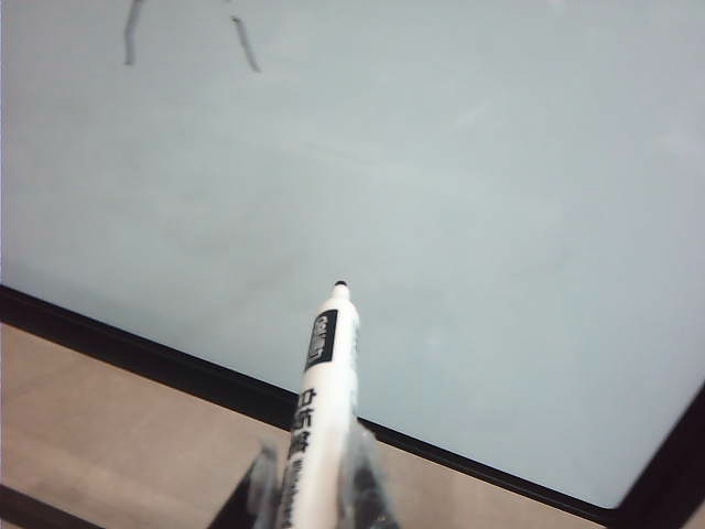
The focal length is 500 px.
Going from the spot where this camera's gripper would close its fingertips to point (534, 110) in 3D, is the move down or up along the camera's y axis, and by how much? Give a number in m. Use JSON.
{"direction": "up", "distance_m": 0.120}

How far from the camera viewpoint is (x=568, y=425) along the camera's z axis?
0.352 metres

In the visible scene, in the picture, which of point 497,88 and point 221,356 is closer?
point 497,88

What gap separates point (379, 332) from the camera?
36.4cm

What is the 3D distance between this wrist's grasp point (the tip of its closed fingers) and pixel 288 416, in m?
0.319

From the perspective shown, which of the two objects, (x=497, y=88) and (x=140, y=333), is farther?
(x=140, y=333)

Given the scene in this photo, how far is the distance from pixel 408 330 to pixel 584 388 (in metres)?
0.123

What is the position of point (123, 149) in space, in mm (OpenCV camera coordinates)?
(-171, -83, 367)

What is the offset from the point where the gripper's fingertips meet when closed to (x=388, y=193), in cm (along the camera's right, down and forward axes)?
(2.8, -8.2, 22.4)

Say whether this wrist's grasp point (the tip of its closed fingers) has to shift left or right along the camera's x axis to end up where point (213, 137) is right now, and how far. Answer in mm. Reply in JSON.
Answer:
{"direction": "left", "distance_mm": 90}

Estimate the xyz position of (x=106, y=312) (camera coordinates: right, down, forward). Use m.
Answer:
(-0.221, 0.043, 0.441)

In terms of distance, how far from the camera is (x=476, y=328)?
1.117ft

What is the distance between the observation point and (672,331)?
30.3 centimetres

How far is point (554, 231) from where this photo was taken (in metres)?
0.299

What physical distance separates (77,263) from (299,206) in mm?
219

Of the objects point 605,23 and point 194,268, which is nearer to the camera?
point 605,23

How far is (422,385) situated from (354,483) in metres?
0.296

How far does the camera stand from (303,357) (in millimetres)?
394

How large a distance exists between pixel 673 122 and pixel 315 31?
0.200 metres

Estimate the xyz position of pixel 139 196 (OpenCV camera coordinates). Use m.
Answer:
(-0.166, -0.050, 0.380)

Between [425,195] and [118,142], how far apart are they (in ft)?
0.746

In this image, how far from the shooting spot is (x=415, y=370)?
1.210ft

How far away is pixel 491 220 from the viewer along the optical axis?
12.10 inches

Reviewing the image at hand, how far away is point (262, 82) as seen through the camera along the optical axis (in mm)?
315

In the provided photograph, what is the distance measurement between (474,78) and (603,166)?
8.6 centimetres
